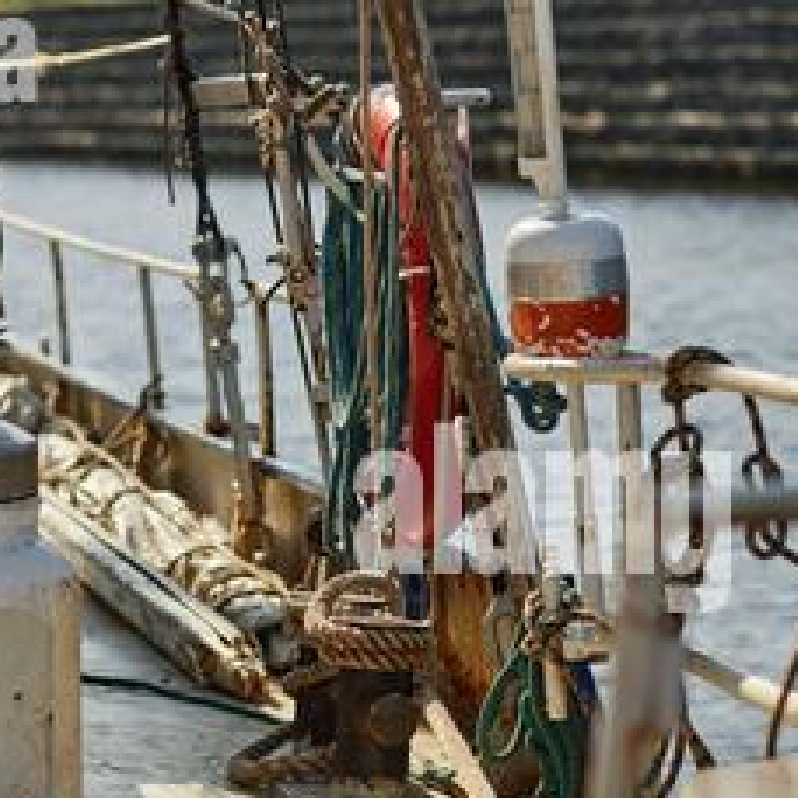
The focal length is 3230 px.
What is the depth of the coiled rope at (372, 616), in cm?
737.5
